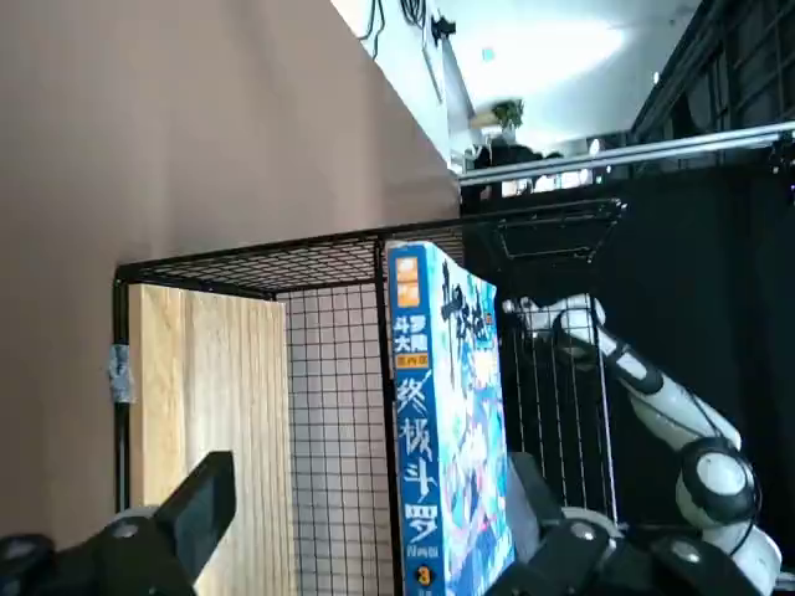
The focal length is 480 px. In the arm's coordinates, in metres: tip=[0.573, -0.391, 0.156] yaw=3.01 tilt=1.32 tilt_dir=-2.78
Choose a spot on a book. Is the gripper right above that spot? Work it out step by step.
Book: at (456, 543)
Where the gripper would land: (23, 462)
Offset right in the image ≈ 0.073 m
Offset up in the image ≈ -0.032 m
Image right, in the arm's axes = (cos(yaw), sin(yaw)) = (cos(3.01), sin(3.01)) = (-0.991, 0.131)
Image up, in the arm's axes = (-sin(yaw), cos(yaw)) = (-0.131, -0.991)
Move = offset right × image right + offset up × image up = 0.073 × (-0.991, 0.131) + (-0.032) × (-0.131, -0.991) = (-0.068, 0.041) m
Goal = tip + move = (0.573, -0.391) + (-0.068, 0.041) = (0.505, -0.350) m
Distance to move = √((-0.068)² + 0.041²) = 0.079 m
Lined up (within 0.02 m)? 0.079 ≥ 0.02, so no
